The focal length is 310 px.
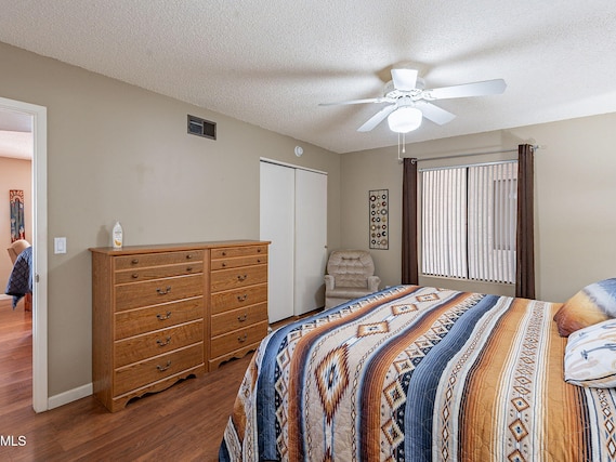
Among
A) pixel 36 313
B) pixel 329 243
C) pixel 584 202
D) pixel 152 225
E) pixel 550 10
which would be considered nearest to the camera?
pixel 550 10

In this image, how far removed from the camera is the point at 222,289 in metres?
2.89

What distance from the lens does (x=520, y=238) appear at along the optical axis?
369 cm

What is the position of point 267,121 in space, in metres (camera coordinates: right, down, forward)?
(-0.47, -1.27, 3.63)

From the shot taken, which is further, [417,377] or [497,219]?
[497,219]

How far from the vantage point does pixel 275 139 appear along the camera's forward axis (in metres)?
4.06

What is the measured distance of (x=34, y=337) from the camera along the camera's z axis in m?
2.15

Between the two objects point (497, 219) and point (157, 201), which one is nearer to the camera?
point (157, 201)

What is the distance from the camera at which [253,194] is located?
378 centimetres

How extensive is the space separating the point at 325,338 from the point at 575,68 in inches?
107

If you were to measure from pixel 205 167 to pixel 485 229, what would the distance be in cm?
344

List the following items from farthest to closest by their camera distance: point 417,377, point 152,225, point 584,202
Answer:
point 584,202 > point 152,225 > point 417,377

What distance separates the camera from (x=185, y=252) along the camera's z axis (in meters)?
2.57

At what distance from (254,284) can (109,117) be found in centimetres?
197

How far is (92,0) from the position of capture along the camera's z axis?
1.62 meters

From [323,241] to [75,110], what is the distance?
3.49 m

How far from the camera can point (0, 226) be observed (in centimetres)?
510

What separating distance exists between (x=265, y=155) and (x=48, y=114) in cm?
220

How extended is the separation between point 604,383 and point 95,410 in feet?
9.45

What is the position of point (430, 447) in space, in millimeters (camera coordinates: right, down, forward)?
(443, 789, 1167)

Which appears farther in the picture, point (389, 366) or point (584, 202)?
point (584, 202)

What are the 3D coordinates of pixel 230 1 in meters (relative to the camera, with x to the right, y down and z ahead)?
(-0.42, -1.22, 1.66)

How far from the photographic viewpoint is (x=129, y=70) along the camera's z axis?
7.81 ft
